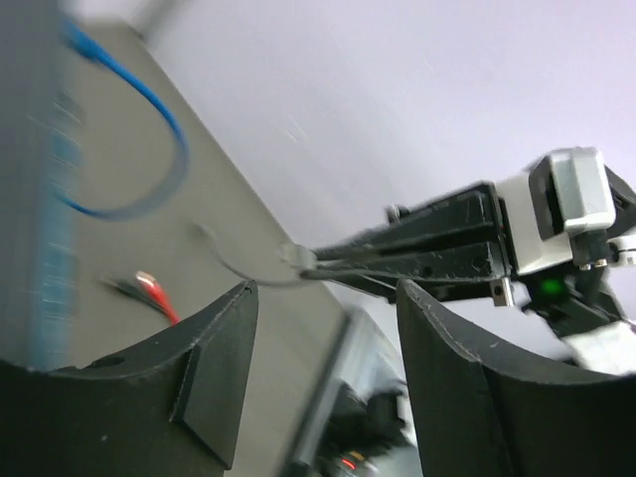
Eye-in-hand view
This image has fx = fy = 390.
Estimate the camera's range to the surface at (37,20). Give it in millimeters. 174 mm, roughly.
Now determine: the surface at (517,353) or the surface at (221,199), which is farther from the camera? The surface at (221,199) is more distant.
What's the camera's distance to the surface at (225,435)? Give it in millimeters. Estimated at 105 mm.
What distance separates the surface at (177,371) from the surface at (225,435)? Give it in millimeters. I'd say 42 mm.
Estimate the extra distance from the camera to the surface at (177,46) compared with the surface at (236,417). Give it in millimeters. Roughly 637 mm farther from the camera.
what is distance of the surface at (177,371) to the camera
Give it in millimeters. 73 mm.
